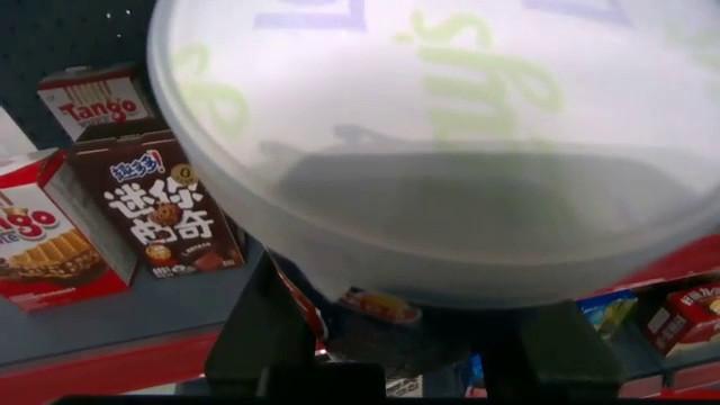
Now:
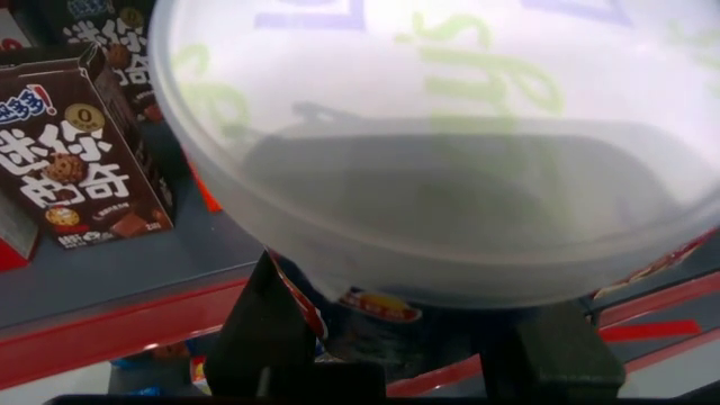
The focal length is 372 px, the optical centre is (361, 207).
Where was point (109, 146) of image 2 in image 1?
[200, 197]
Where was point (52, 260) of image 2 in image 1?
[146, 287]
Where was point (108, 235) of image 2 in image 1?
[191, 269]
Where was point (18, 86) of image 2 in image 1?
[140, 151]
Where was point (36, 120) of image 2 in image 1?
[149, 177]
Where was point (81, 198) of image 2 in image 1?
[174, 238]
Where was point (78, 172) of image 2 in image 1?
[174, 217]
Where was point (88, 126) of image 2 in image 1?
[186, 181]
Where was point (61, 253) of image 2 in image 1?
[153, 282]
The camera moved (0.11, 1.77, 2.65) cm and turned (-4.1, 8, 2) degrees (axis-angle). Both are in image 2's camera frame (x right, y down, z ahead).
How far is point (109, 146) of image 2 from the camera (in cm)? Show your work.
In image 1: (200, 197)
Lens distortion: small
Without the rotation = (200, 197) rotated by (4.1, -8, -2) degrees = (132, 176)
Shift in y = 176 - 146 = 30 px
Pixels from centre = 176 - 207 = -31 px
Depth = (focal length * move down - pixels from centre * move ahead) / shift = (372 * 1.77 - (-31) * 2.65) / 30 = (658.44 - (-82.15)) / 30 = 740.59 / 30 = 24.7 cm
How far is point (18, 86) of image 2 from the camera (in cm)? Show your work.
In image 1: (140, 151)
Lens distortion: small
Without the rotation = (140, 151) rotated by (4.1, -8, -2) degrees = (56, 126)
Shift in y = 126 - 86 = 40 px
Pixels from centre = 126 - 207 = -81 px
Depth = (focal length * move down - pixels from centre * move ahead) / shift = (372 * 1.77 - (-81) * 2.65) / 40 = (658.44 - (-214.65)) / 40 = 873.09 / 40 = 21.8 cm
